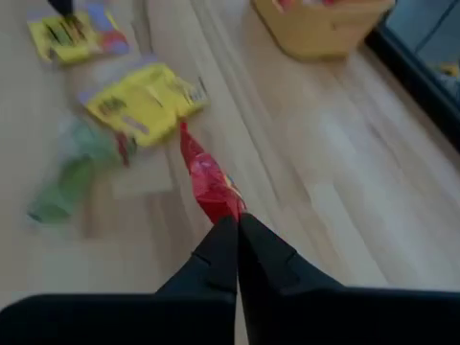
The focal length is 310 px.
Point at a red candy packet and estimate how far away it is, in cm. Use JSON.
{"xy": [218, 195], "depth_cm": 11.7}
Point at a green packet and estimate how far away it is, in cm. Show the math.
Pixel: (101, 149)
Opposite edges: (59, 223), (108, 130)
Size in the image = √((108 − 59)² + (223 − 130)²) = 105 px
Physical size ≈ 7.1 cm
Depth = focal length × physical size ÷ size in the image = 310 × 7.1 ÷ 105 = 21.0 cm
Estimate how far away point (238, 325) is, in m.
0.176
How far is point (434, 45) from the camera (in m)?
1.960
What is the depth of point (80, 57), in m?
0.278
